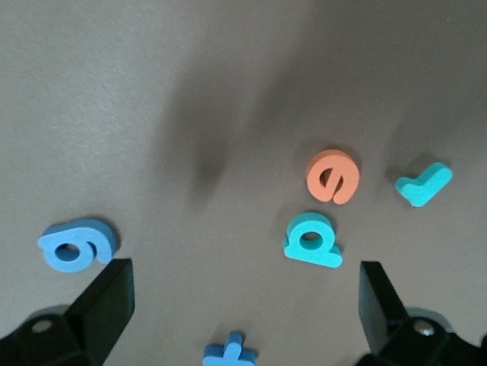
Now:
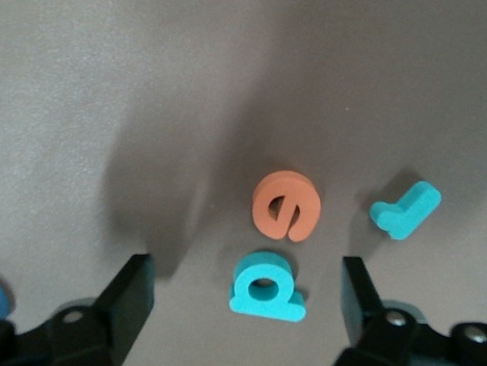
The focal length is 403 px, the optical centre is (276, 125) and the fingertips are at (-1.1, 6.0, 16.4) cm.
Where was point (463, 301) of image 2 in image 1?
[466, 260]
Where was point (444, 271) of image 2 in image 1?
[452, 235]
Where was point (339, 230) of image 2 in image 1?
[372, 196]
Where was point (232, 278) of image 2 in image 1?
[287, 231]
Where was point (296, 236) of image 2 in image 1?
[339, 200]
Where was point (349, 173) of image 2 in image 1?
[381, 152]
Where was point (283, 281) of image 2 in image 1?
[327, 235]
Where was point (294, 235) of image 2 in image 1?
[338, 199]
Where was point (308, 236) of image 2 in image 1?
[349, 200]
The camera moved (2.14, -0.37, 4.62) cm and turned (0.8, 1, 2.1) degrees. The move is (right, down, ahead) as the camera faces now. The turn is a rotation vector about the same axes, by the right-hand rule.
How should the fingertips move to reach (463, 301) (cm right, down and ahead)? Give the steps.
In image 1: (466, 260)
Lens distortion: small
Without the rotation = (466, 260) rotated by (-0.8, -1, -2.1) degrees = (463, 258)
Disparity in y = 258 - 301 = -43 px
Pixels from centre = 258 - 125 = 133 px
Depth = (focal length · move down - pixels from centre · move ahead) / disparity = (403 · (-0.37) - 133 · 4.62) / (-43) = (-149.11 - 614.46) / (-43) = -763.57 / (-43) = 17.8 cm
Right of the camera = (x - centre x) · depth / focal length = (463 - 276) · 17.8 / 403 = 8.3 cm
Down from the camera = (y - centre y) · depth / focal length = (301 - 125) · 17.8 / 403 = 7.8 cm
Offset = (right, down, depth) - fingertips = (8.3, 7.8, 17.8) - (-1.1, 6.0, 16.4) = (9.4, 1.8, 1.4) cm
Between the fingers? no
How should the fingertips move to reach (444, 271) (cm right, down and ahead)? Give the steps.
In image 1: (452, 235)
Lens distortion: small
Without the rotation = (452, 235) rotated by (-0.8, -1, -2.1) degrees = (448, 234)
Disparity in y = 234 - 271 = -37 px
Pixels from centre = 234 - 125 = 109 px
Depth = (focal length · move down - pixels from centre · move ahead) / disparity = (403 · (-0.37) - 109 · 4.62) / (-37) = (-149.11 - 503.58) / (-37) = -652.69 / (-37) = 17.6 cm
Right of the camera = (x - centre x) · depth / focal length = (444 - 276) · 17.6 / 403 = 7.3 cm
Down from the camera = (y - centre y) · depth / focal length = (271 - 125) · 17.6 / 403 = 6.4 cm
Offset = (right, down, depth) - fingertips = (7.3, 6.4, 17.6) - (-1.1, 6.0, 16.4) = (8.4, 0.4, 1.2) cm
Between the fingers? no
